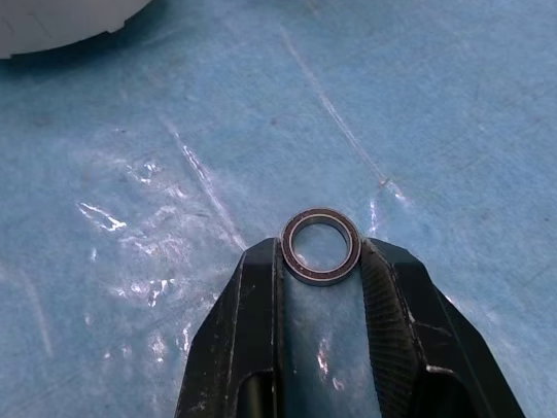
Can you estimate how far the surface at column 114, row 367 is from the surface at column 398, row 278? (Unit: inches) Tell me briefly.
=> Roughly 2.7 inches in a straight line.
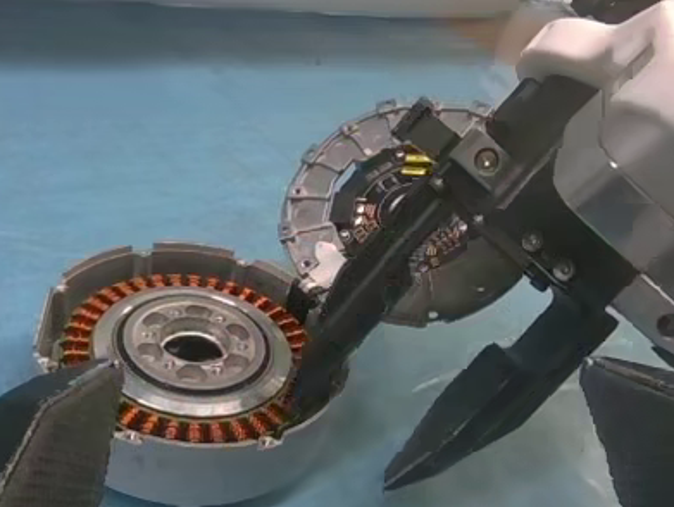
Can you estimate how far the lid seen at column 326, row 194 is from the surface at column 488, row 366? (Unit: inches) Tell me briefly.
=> Roughly 3.1 inches in a straight line.
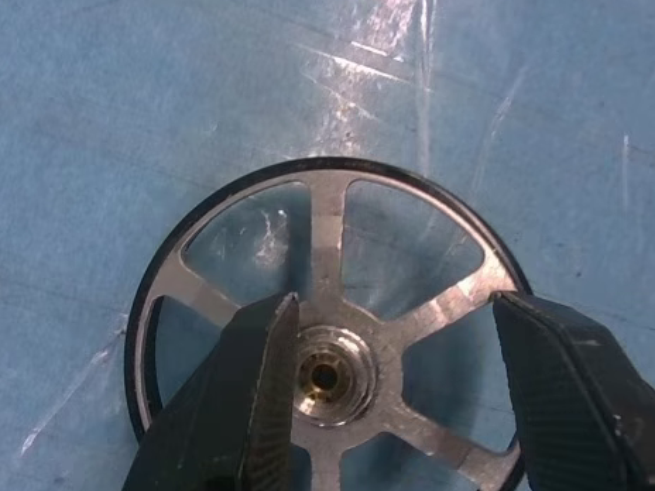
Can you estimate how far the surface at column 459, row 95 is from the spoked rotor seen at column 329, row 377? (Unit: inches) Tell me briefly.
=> Roughly 3.5 inches in a straight line.
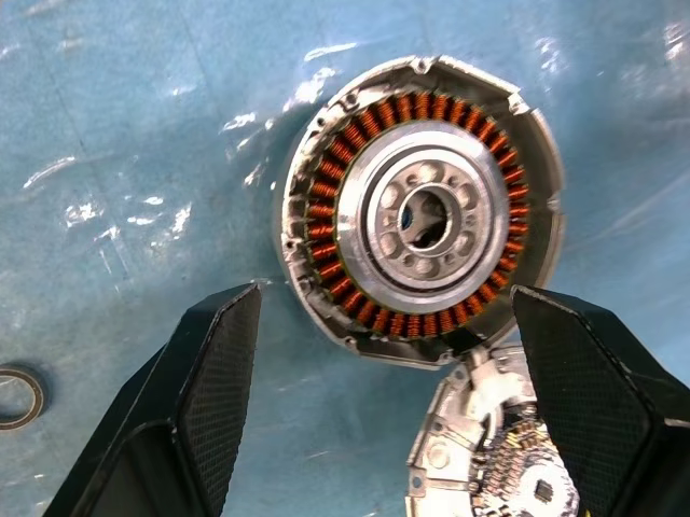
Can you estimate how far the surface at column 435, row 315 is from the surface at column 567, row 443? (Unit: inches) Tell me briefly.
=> Roughly 2.5 inches in a straight line.
